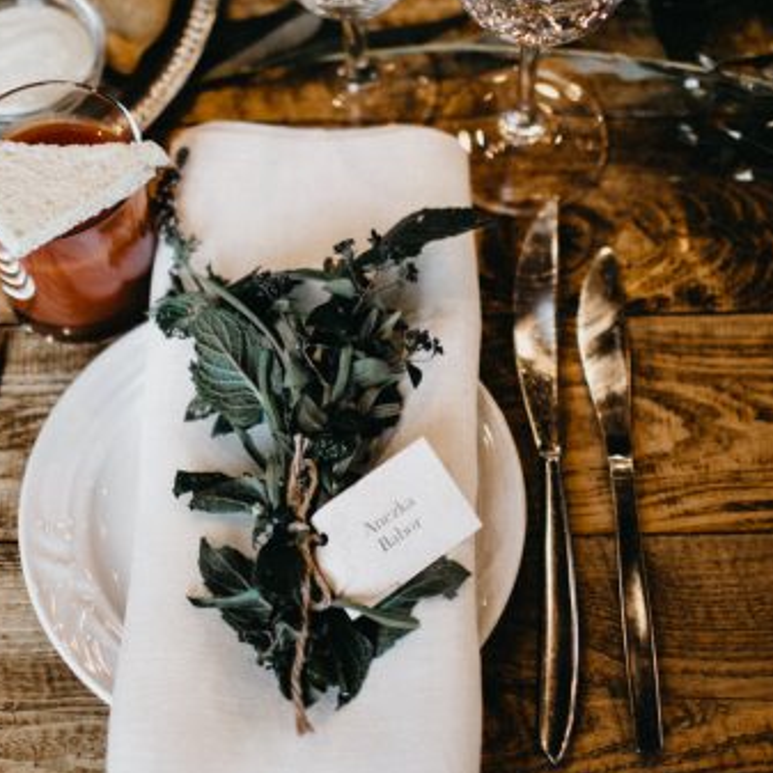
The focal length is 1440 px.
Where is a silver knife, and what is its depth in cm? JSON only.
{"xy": [547, 443], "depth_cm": 59.7}
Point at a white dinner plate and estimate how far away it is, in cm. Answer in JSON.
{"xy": [106, 517], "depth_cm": 58.0}
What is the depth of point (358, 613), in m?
0.520
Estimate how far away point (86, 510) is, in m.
0.577
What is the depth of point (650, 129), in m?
0.693
